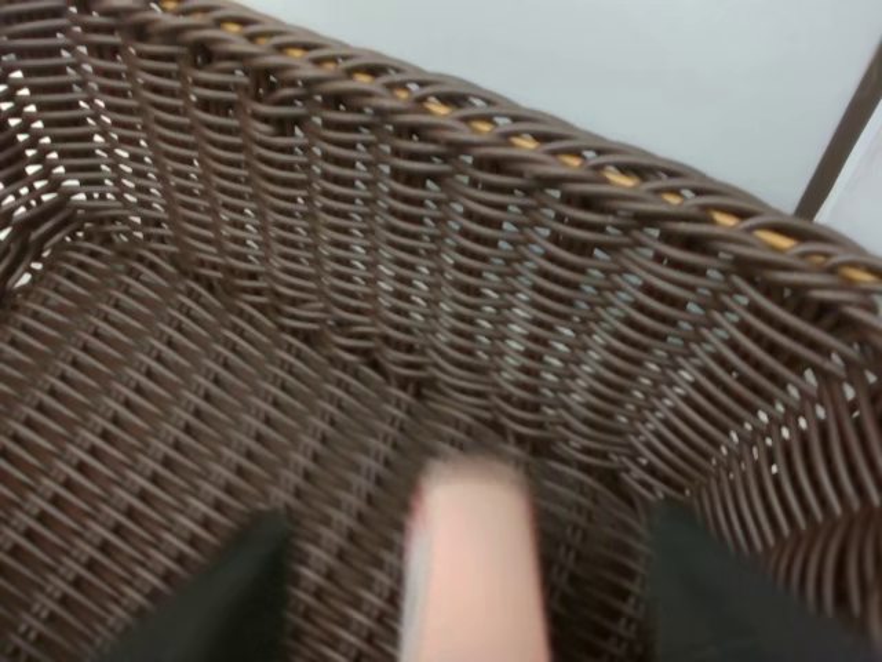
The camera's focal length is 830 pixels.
The approach-axis offset between the TCP and the dark brown basket at 283,341 is 14.1 cm.
Measured sideways from the fingers, the position of the dark brown basket at 283,341 is 5.3 cm to the left.
